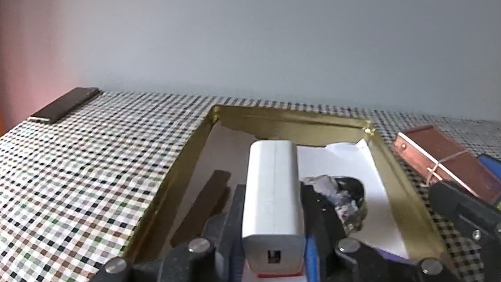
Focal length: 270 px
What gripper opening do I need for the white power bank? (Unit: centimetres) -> 2.0 centimetres
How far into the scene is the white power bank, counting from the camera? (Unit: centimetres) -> 8.8 centimetres
